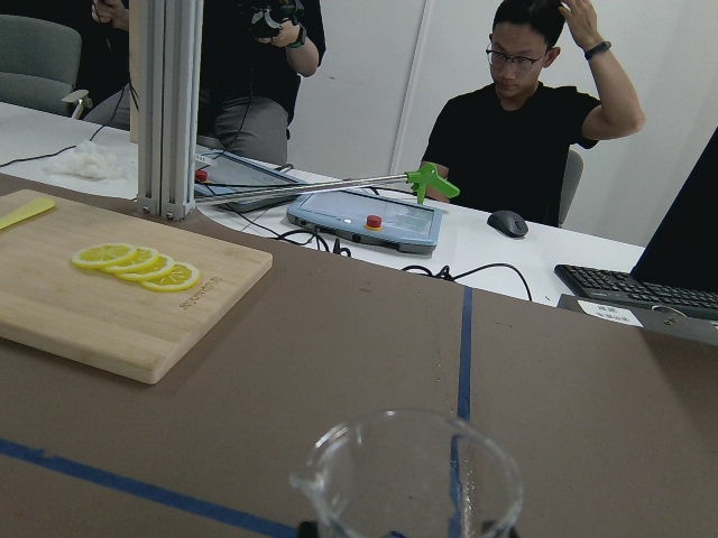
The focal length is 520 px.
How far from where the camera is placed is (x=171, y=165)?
2.077ft

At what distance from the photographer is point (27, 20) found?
7.517ft

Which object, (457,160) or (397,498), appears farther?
(457,160)

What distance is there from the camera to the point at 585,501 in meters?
0.368

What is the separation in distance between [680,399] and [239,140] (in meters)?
1.283

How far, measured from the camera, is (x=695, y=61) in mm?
2174

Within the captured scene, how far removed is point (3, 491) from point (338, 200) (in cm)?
86.5

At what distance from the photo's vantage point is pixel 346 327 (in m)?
0.518

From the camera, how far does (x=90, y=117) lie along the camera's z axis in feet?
4.837

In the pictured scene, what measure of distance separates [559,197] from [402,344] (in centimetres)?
124.2

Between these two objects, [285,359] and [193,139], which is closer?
[285,359]

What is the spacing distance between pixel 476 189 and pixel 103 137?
3.469ft

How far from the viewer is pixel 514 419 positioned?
436mm

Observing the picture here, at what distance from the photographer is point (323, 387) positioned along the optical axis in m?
0.430

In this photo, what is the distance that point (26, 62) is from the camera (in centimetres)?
235.2

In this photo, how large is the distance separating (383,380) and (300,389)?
0.075m

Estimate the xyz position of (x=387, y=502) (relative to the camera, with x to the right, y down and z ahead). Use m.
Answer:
(0.011, 0.098, 0.216)

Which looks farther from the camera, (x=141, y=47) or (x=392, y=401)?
(x=141, y=47)

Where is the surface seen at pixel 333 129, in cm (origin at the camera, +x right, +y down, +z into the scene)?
(-13.0, -67.6, 254.2)

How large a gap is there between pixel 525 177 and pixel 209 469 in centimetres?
142.2

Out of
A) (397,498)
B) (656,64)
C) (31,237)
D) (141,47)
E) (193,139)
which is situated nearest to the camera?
(397,498)

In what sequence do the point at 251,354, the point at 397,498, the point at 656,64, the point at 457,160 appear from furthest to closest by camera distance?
the point at 656,64 > the point at 457,160 > the point at 251,354 > the point at 397,498

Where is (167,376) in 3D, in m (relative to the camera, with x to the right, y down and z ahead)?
(-0.152, 0.086, 0.409)
